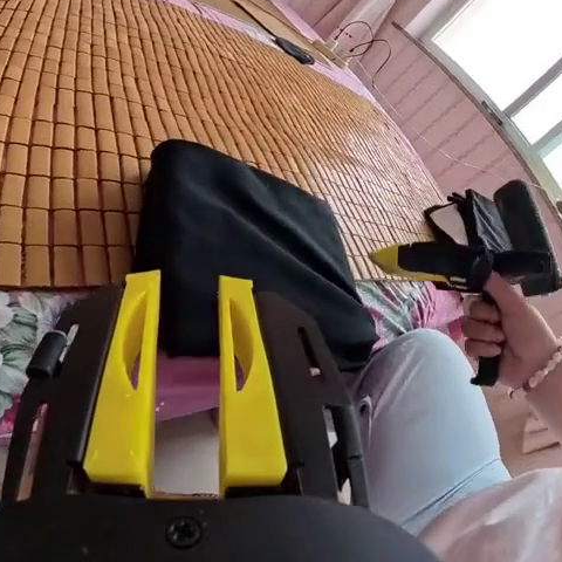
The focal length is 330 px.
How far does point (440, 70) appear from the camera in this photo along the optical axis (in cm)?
176.0

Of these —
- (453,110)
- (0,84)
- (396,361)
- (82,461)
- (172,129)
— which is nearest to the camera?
(82,461)

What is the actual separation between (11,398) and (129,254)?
6.65 inches

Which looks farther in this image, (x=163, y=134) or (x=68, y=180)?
(x=163, y=134)

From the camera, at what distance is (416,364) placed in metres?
0.50

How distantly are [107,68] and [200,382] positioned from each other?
0.49 m

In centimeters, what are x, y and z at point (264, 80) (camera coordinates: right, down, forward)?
(-1.9, -49.6, 73.6)

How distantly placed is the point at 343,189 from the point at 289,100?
302 mm

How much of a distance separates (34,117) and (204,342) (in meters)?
0.33

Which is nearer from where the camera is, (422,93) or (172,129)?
(172,129)

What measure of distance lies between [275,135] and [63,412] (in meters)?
0.64

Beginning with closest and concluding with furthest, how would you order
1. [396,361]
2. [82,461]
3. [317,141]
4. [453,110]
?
[82,461], [396,361], [317,141], [453,110]

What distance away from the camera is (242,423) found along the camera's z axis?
0.07 m

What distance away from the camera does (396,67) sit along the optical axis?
1.93 meters

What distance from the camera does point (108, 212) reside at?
0.29m

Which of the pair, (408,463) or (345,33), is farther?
(345,33)

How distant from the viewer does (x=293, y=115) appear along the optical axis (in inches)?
28.66

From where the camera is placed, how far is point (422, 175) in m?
1.25

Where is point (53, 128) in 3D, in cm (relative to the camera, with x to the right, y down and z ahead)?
(-25.3, -18.1, 29.1)

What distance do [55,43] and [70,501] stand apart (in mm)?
615

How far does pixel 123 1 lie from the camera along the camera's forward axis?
1.870 ft

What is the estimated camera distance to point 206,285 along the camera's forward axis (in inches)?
9.72

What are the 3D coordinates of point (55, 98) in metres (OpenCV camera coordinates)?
(-0.276, -0.240, 0.314)
